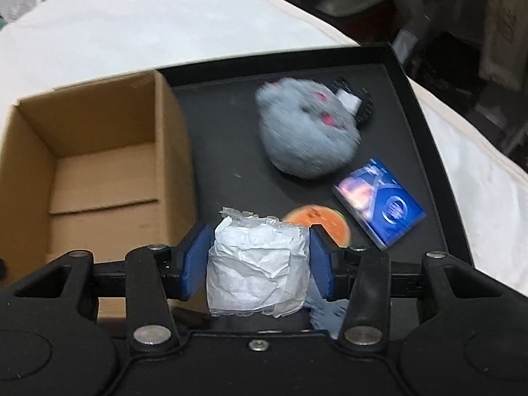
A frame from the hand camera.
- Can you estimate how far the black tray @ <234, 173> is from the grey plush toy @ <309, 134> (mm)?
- Roughly 93 millimeters
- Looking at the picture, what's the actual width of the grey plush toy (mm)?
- Roughly 84 millimeters
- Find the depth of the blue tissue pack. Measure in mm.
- Roughly 303 millimeters
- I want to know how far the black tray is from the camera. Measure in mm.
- Roughly 353 millimeters
